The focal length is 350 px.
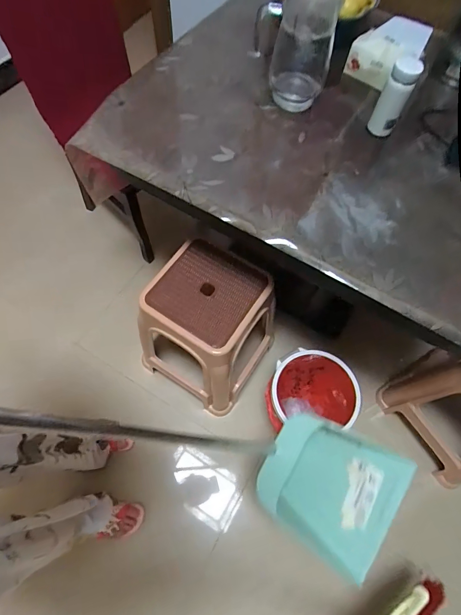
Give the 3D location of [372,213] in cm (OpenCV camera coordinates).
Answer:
(27.7, -18.4, 69.1)

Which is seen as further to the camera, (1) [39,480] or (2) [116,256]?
(2) [116,256]

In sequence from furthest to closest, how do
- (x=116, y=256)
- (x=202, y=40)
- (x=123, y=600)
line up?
(x=116, y=256) > (x=123, y=600) > (x=202, y=40)

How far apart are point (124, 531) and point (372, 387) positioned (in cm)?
95.4

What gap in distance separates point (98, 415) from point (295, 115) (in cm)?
116.8

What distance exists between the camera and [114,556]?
1.027m

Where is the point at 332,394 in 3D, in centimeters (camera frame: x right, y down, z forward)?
(31.6, 27.0, 109.6)

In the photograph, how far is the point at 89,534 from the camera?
41.13 inches

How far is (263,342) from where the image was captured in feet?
3.985

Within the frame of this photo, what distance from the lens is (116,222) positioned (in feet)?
5.052

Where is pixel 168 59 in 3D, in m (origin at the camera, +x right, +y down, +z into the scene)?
(-0.147, -0.591, 0.842)

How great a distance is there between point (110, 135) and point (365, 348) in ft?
3.443

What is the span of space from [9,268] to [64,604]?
53.15 inches

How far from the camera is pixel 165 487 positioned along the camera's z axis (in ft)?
3.790

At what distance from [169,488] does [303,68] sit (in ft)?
4.006

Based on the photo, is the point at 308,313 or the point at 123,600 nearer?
the point at 123,600

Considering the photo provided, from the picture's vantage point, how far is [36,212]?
1.687m

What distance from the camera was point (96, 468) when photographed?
1.113 m

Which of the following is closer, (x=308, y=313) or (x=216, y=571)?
(x=216, y=571)

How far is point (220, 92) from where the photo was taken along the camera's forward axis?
841 millimetres

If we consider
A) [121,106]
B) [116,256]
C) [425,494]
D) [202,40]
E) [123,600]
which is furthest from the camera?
[116,256]

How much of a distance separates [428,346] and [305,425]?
26.06 inches

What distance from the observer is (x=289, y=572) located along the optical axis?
1.077 metres
